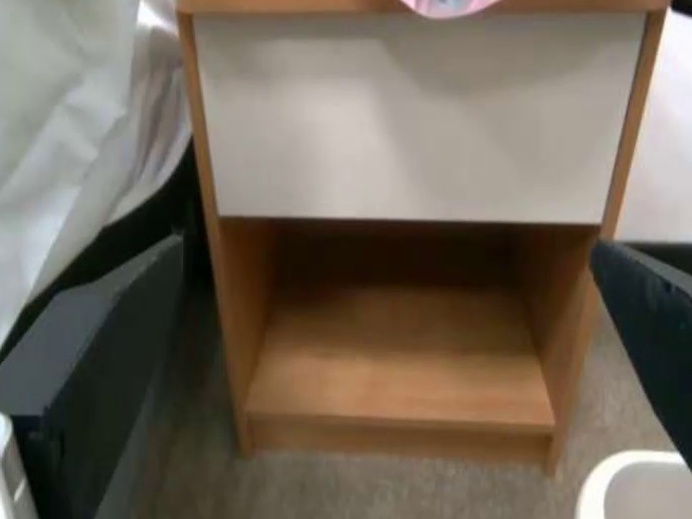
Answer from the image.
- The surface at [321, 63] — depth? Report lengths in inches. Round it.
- 16 in
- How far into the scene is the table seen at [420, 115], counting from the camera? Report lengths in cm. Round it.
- 41 cm
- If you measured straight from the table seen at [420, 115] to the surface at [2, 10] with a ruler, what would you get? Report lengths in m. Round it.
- 0.30 m
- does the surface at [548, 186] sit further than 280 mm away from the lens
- yes
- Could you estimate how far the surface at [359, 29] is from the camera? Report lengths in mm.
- 386 mm
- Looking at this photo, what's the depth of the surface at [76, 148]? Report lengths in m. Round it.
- 0.27 m
